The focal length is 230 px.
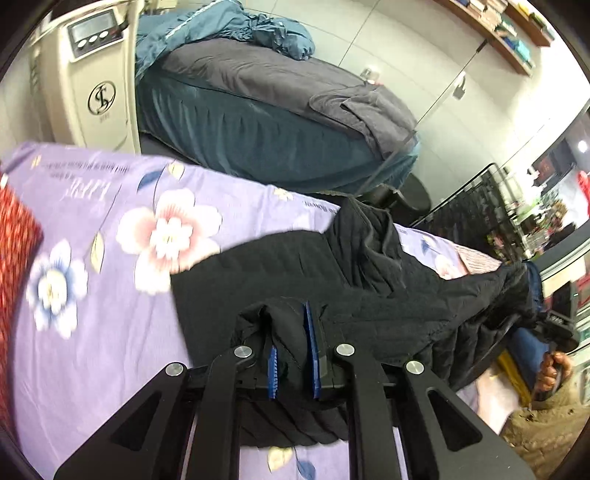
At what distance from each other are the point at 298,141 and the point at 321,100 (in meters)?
0.17

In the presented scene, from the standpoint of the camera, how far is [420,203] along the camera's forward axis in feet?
3.33

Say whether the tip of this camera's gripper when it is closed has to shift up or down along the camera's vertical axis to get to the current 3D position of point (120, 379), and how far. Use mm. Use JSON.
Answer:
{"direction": "down", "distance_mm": 138}

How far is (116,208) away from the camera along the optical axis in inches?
11.56

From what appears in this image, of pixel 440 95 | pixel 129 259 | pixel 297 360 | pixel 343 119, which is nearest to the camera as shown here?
pixel 297 360

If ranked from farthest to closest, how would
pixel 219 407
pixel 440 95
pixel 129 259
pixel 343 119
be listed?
pixel 440 95 > pixel 343 119 > pixel 129 259 > pixel 219 407

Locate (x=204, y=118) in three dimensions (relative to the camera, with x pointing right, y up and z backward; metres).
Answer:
(-0.377, 0.552, -0.786)

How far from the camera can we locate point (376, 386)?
2.38 inches

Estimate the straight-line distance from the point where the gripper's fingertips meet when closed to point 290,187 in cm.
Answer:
84.3

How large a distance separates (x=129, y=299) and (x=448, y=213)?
1.55m

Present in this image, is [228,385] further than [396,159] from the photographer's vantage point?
No

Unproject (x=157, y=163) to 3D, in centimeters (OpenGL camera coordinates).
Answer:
(-26.0, 16.5, -35.2)

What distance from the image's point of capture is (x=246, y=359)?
0.251ft

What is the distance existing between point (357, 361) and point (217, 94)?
926 millimetres

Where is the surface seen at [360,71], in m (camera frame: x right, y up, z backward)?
(0.385, 1.037, -0.975)

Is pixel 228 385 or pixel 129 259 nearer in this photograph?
pixel 228 385

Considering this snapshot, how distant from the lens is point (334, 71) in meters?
0.83

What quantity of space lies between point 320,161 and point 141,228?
0.64 m

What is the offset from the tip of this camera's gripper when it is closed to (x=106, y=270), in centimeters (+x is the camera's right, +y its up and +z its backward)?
(-28.0, 0.4, -12.2)

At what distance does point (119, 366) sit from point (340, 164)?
804 mm

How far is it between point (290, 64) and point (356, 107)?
413 mm

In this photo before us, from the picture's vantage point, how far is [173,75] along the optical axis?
2.079 feet

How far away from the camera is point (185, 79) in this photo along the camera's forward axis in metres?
0.65

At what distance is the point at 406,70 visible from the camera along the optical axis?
0.84 m

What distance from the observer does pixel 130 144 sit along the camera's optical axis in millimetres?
726

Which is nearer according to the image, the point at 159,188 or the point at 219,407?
the point at 219,407

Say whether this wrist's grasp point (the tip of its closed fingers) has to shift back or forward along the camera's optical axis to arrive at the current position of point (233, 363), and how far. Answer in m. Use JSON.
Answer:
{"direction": "back", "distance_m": 0.057}
